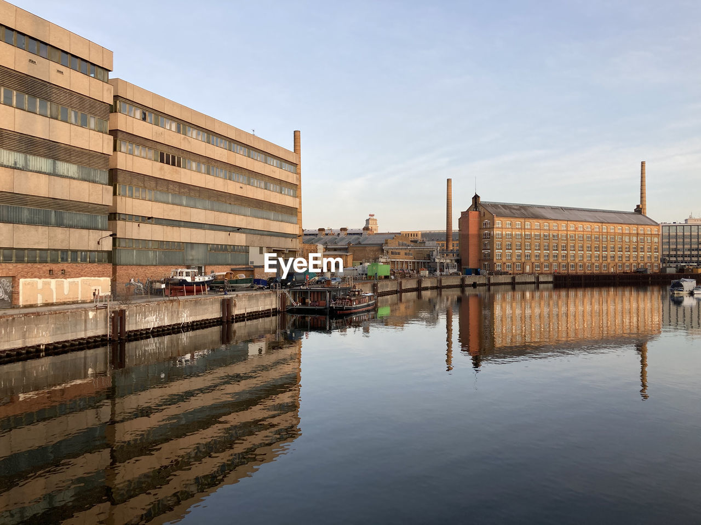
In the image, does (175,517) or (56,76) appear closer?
(175,517)

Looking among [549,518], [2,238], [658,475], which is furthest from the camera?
[2,238]

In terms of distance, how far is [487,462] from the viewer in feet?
77.6

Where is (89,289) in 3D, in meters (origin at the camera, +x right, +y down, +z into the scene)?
(-31.14, 3.24, 61.41)

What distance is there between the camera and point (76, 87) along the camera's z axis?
60.4 m

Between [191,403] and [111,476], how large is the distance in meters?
10.5

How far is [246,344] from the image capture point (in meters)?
55.2

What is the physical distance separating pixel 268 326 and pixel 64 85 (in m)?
38.1

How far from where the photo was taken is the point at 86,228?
62812 millimetres

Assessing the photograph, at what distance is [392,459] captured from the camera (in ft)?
78.4

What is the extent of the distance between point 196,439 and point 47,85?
49181 mm

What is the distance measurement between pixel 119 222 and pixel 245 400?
46.6 m

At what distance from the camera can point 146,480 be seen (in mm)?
21516

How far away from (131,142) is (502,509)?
226 feet

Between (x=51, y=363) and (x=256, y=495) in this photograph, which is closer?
(x=256, y=495)

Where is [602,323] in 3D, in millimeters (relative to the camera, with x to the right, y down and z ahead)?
(37597, 9123, 76875)

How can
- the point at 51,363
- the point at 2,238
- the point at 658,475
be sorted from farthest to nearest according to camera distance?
the point at 2,238, the point at 51,363, the point at 658,475

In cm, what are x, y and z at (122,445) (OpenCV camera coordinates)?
(-1113, 897, 2511)

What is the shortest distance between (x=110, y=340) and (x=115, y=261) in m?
21.6

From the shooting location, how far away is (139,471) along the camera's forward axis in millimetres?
22359

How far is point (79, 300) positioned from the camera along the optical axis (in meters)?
59.4

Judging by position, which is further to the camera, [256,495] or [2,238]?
[2,238]

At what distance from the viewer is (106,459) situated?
77.2ft
